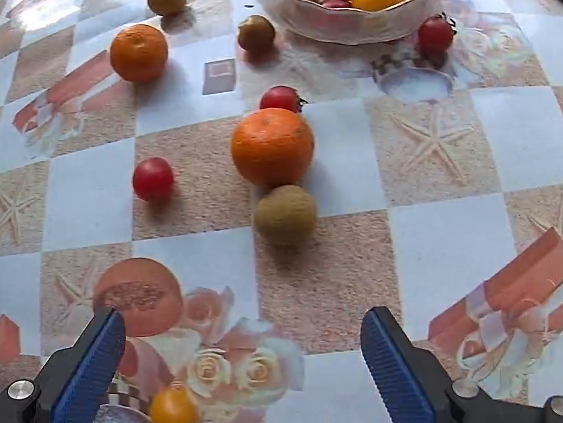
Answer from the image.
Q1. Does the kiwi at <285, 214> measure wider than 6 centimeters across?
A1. no

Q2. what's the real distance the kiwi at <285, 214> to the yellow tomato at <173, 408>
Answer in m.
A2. They're about 0.100 meters apart.

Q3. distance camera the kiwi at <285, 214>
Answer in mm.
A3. It's roughly 157 millimeters from the lens.

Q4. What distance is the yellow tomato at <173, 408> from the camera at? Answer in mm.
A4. Its depth is about 151 millimeters.

